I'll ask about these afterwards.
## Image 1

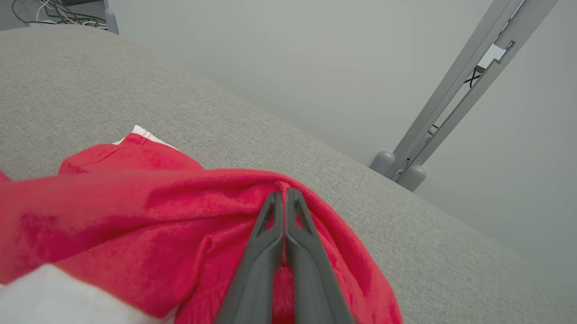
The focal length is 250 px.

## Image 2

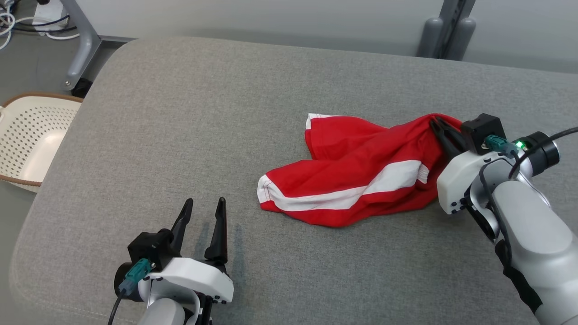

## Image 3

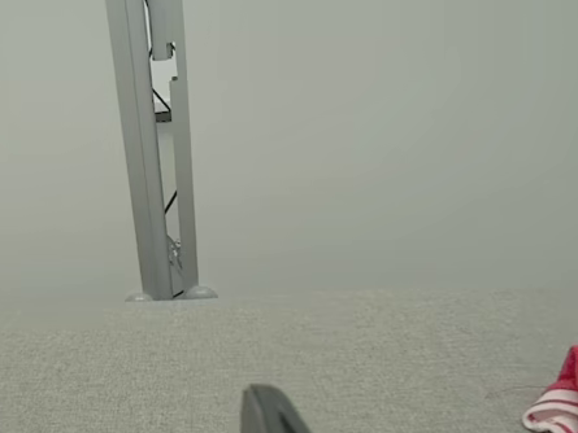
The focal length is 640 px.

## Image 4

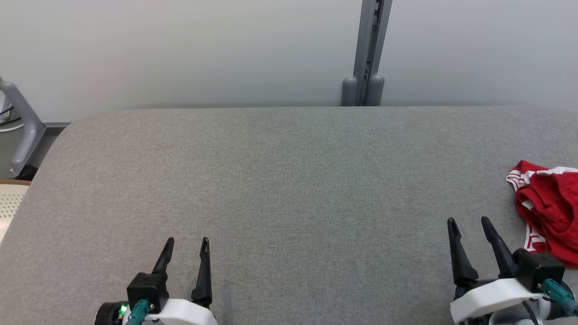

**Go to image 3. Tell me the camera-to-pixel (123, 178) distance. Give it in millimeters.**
around 655 mm

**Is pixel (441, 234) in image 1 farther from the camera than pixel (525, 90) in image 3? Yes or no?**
no

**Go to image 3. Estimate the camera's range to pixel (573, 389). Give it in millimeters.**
around 307 mm

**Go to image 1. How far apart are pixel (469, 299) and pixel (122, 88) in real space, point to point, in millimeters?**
around 444 mm

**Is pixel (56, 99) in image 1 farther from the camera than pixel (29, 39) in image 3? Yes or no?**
no

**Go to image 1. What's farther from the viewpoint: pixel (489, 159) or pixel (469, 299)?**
pixel (489, 159)

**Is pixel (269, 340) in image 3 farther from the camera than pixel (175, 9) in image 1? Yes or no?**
no

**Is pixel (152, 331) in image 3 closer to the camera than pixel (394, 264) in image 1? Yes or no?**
no

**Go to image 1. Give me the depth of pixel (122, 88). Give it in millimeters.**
around 307 mm

